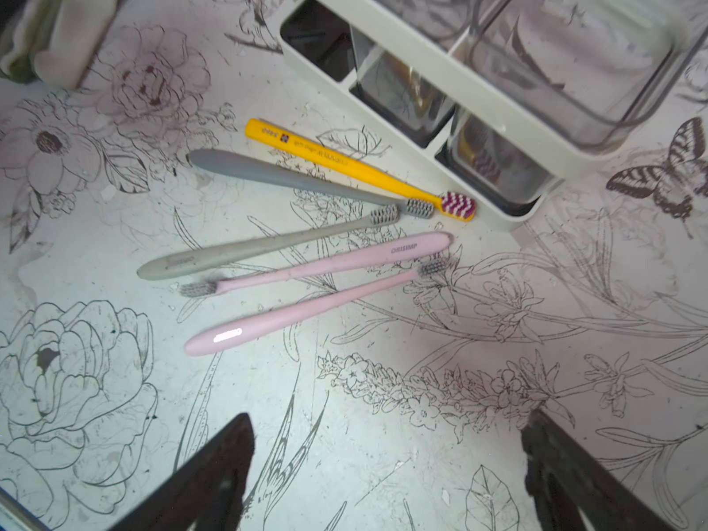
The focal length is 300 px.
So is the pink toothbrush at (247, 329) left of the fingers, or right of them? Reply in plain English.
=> Left, that's it.
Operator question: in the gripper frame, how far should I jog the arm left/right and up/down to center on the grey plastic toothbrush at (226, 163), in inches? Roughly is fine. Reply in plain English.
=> Move 5 inches to the left and 2 inches up.
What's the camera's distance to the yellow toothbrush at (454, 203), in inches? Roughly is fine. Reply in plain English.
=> It's about 8 inches away.
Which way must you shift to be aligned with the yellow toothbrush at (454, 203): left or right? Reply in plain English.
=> Right, as far as I can tell.
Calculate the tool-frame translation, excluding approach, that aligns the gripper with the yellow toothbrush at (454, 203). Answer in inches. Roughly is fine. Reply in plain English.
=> The alignment correction needed for the yellow toothbrush at (454, 203) in the tool frame is 2 inches to the right and 1 inch up.
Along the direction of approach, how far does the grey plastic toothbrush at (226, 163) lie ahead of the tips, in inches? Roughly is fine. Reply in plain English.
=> 7 inches from the fingertips.
